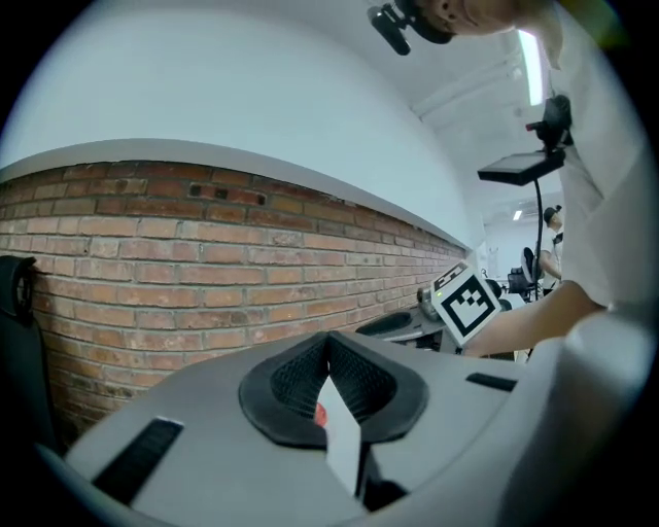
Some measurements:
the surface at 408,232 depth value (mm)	891
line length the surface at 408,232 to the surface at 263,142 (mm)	881
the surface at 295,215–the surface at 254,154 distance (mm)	223
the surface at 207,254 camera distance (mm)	346
